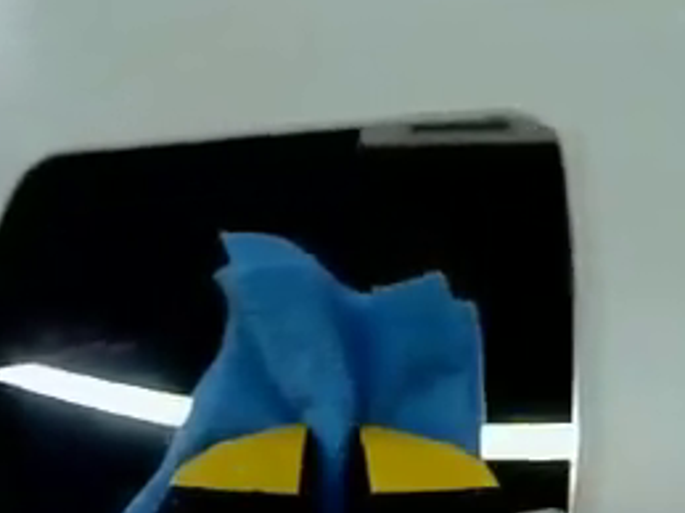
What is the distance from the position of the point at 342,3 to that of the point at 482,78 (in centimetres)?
8.5

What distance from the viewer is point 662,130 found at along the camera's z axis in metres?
0.159

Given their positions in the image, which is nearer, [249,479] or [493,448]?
[249,479]

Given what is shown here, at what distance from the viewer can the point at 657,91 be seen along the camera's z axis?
0.166 m

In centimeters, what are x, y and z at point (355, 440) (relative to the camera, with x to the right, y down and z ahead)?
(0.3, 3.7, 10.9)

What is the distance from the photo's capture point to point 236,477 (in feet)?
0.301

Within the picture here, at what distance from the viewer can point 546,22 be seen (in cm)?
19.6

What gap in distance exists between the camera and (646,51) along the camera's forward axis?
0.577 ft

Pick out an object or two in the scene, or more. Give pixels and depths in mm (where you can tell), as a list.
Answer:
- mirror (117, 302)
- cloth (329, 342): 119 mm

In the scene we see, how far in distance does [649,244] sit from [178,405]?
0.142m

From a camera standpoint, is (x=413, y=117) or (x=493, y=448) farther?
(x=413, y=117)

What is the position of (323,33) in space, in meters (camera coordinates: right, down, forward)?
(-0.007, -0.096, 0.228)

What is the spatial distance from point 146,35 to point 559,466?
0.276 m

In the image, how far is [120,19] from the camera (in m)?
0.292

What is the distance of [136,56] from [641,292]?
254mm

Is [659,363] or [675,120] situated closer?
[659,363]

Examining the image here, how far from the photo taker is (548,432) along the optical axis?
0.123 meters

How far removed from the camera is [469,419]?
0.122 meters
